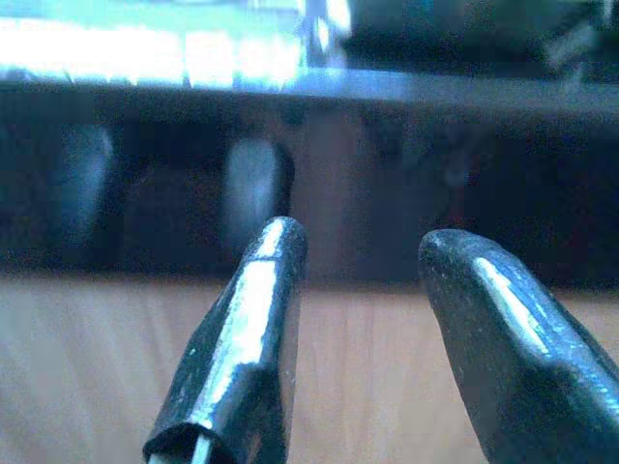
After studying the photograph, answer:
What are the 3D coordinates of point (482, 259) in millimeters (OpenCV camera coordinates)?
(32, 7, 72)

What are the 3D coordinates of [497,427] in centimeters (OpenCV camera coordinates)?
(3.3, 3.5, 6.7)

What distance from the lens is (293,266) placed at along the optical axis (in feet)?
0.250

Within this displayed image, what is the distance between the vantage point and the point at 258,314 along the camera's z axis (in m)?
0.062

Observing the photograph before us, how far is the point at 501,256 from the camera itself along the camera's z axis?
2.81 inches

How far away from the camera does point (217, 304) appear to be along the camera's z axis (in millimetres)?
67

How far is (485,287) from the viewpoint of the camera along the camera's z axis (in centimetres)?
6.8

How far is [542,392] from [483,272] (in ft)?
0.069

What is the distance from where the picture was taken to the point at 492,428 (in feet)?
0.223

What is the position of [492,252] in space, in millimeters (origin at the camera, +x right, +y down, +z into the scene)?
(35, 5, 73)

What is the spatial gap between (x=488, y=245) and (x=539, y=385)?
2.7cm

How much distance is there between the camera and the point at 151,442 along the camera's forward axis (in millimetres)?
57

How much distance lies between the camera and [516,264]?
0.070 m

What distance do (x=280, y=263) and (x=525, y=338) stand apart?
0.043 meters

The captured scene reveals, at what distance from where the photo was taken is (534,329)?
0.197ft
